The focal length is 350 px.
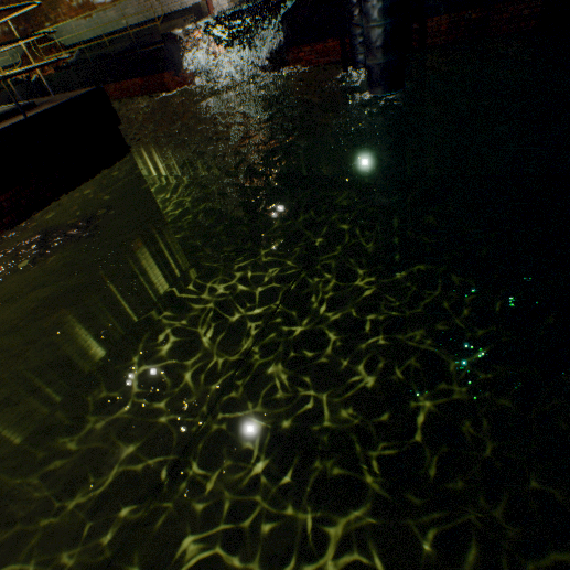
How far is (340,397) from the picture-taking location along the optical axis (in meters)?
6.59

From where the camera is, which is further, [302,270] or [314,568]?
[302,270]

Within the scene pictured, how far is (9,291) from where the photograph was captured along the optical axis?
5567 mm

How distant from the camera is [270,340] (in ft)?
25.5

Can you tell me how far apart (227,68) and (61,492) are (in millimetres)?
10886

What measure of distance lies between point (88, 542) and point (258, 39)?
11635 millimetres

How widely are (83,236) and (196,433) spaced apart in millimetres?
4213

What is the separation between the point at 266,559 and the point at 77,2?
18632mm

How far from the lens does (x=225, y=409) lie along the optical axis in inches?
267

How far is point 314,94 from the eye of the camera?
9.35 m

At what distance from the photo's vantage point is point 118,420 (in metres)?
6.64

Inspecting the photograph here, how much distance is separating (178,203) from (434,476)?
11.8 metres

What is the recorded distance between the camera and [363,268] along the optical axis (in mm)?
8868

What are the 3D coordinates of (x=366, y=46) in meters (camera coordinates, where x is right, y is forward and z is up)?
(1.29, 5.51, 3.79)

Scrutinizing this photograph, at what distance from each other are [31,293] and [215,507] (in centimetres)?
464

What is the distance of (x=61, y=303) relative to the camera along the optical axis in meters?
6.31

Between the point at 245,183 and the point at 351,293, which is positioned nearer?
the point at 351,293

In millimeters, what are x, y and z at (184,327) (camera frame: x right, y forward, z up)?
(-2290, 8029, -968)

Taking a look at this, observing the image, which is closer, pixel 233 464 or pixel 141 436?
pixel 233 464

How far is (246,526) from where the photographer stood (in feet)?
17.8

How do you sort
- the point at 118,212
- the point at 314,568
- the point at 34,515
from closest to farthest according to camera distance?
1. the point at 314,568
2. the point at 34,515
3. the point at 118,212

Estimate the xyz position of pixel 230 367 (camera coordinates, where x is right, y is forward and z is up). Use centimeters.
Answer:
(-112, 733, -170)

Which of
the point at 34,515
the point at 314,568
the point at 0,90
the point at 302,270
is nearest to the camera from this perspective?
the point at 314,568
